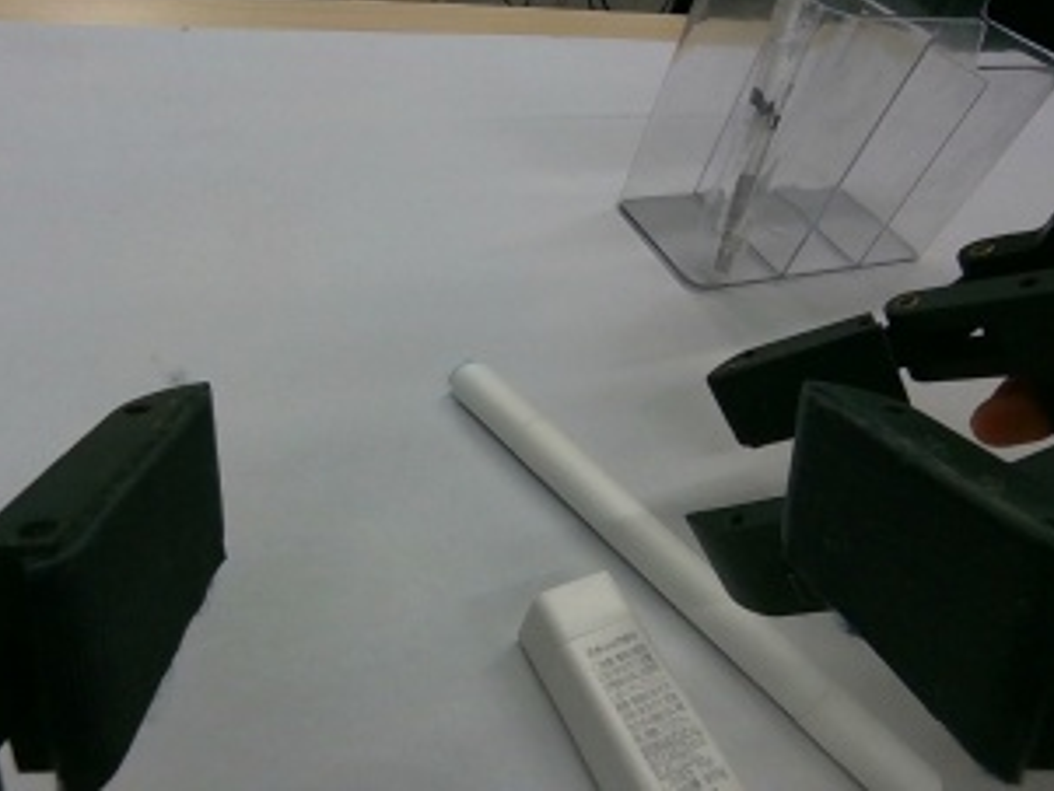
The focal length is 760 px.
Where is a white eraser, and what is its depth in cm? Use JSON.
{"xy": [639, 729], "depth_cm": 14.0}
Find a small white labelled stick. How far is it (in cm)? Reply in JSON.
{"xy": [859, 743], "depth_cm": 16.1}
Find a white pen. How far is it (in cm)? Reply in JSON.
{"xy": [793, 19], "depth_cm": 21.8}
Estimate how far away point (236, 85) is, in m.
0.327
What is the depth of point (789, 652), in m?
0.169
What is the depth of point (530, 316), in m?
0.251
